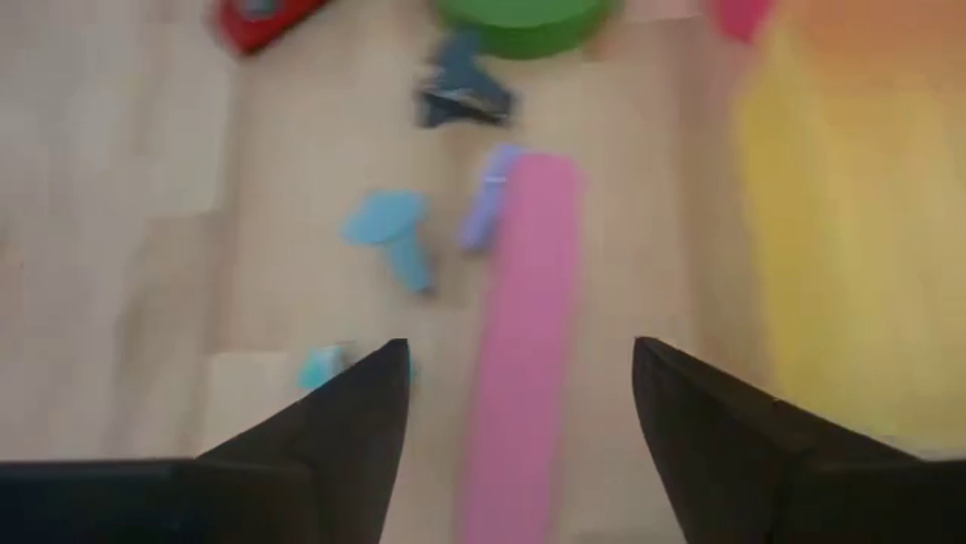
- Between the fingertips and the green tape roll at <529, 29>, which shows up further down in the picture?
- The fingertips are further down in the picture.
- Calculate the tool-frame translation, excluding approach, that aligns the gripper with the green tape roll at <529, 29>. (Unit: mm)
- Move the gripper 16 mm to the right and 87 mm up.
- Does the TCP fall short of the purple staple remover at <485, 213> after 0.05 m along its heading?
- yep
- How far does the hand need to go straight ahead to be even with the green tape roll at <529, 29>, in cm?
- Roughly 19.1 cm ahead of the tips.
